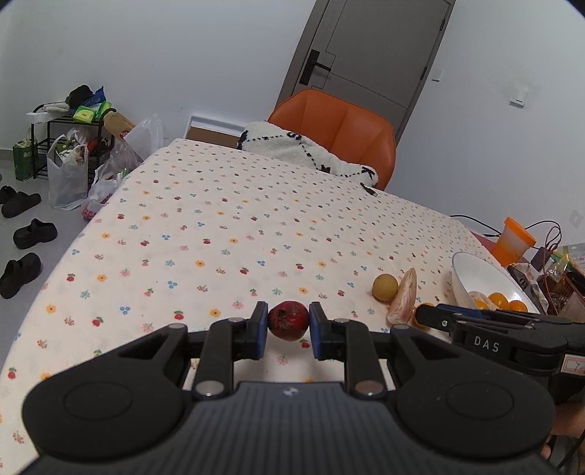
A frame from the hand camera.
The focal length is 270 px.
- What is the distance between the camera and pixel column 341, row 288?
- 244 mm
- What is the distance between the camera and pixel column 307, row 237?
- 298 mm
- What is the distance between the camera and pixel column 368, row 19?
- 1181 mm
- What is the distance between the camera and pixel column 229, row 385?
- 62 mm
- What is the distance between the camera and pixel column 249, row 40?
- 1225 mm
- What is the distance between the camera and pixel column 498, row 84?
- 872 mm
